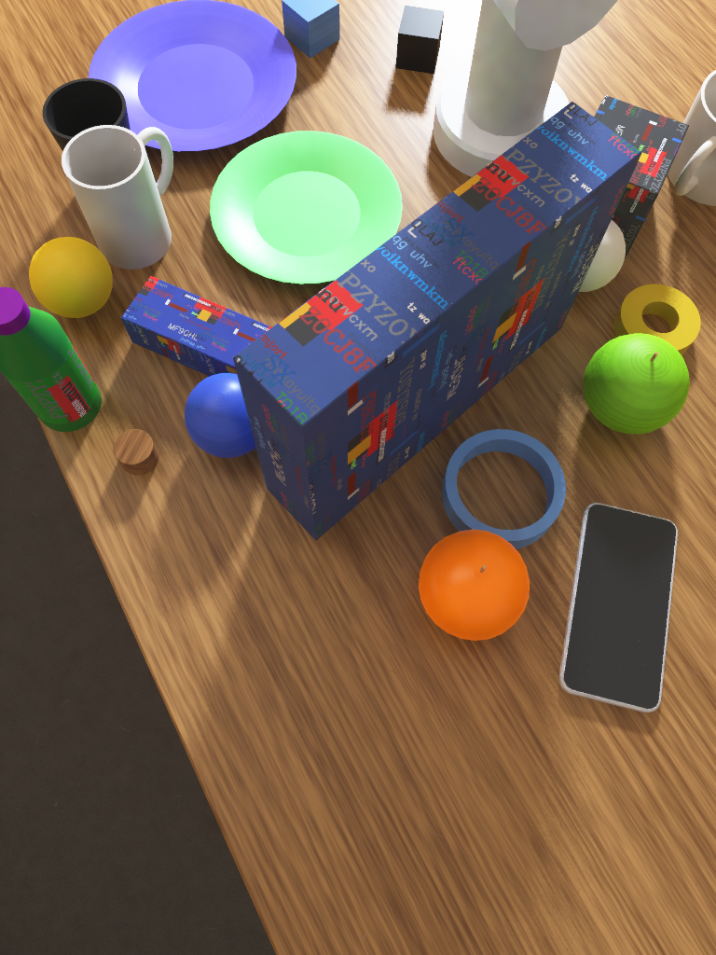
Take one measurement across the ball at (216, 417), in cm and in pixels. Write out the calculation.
True span ~ 6.2 cm
Edge pixels: (206, 378), (226, 457)
Span in pixels = sqrt((226 - 206)**2 + (457 - 378)**2) = 81 px
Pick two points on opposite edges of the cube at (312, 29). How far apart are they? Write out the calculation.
True span ~ 5.6 cm
Edge pixels: (284, 29), (338, 29)
Span in pixels = 338 - 284 = 54 px
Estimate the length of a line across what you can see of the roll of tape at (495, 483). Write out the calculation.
True span ~ 9.3 cm
Edge pixels: (446, 468), (562, 504)
Span in pixels = sqrt((562 - 446)**2 + (504 - 468)**2) = 121 px
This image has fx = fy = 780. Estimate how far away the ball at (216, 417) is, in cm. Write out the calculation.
Distance = focal length * true span / span in pixels = 780 * 6.2 / 81 = 59.7 cm
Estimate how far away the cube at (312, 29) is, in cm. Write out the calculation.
Distance = focal length * true span / span in pixels = 780 * 5.6 / 54 = 80.9 cm
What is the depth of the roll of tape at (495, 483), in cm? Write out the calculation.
Distance = focal length * true span / span in pixels = 780 * 9.3 / 121 = 60.0 cm
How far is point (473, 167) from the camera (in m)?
0.74
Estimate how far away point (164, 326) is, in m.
0.64
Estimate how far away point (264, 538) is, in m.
0.61
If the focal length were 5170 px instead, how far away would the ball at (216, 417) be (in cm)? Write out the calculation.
Distance = focal length * true span / span in pixels = 5170 * 6.2 / 81 = 395.7 cm
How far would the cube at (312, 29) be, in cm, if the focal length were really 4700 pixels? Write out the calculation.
Distance = focal length * true span / span in pixels = 4700 * 5.6 / 54 = 487.4 cm
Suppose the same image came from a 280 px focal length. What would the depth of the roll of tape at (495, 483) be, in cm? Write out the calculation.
Distance = focal length * true span / span in pixels = 280 * 9.3 / 121 = 21.5 cm
